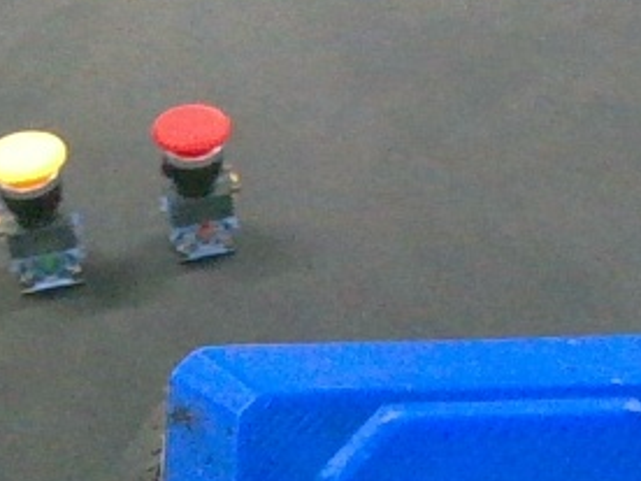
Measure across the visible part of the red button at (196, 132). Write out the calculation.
Physical size ≈ 3.8 cm
Edges: (152, 132), (231, 132)
Apparent size = 231 - 152 = 79 px
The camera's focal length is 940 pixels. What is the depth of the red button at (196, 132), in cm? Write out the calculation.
Distance = focal length * physical size / apparent size = 940 * 3.8 / 79 = 45.2 cm
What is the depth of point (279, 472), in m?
0.07
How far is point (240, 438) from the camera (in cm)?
6.9
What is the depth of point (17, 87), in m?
0.66
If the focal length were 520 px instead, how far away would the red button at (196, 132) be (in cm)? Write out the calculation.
Distance = focal length * physical size / apparent size = 520 * 3.8 / 79 = 25.0 cm
